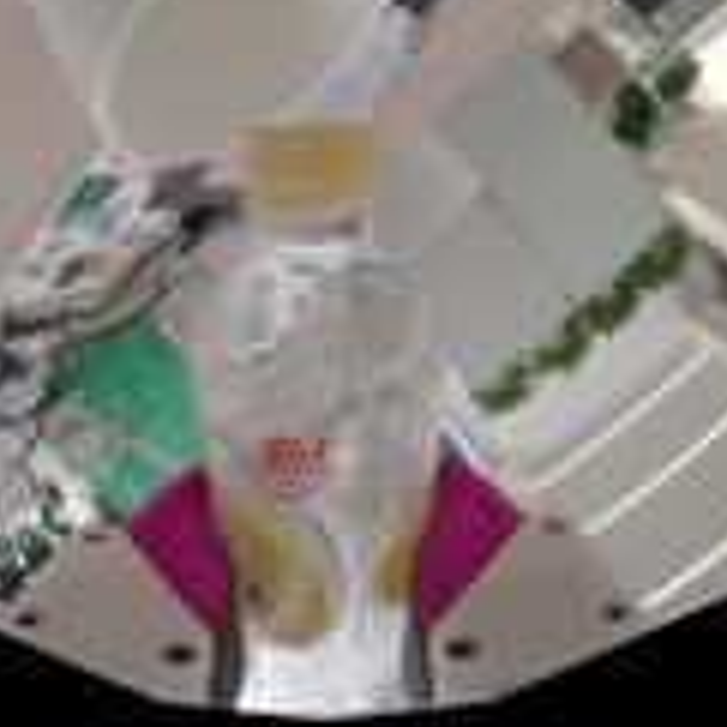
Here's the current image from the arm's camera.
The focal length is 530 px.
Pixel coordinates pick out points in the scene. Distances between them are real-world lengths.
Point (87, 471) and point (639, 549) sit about 24.0 feet from each other.
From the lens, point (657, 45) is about 7.7 feet away.
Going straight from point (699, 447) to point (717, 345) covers 5.5 feet.
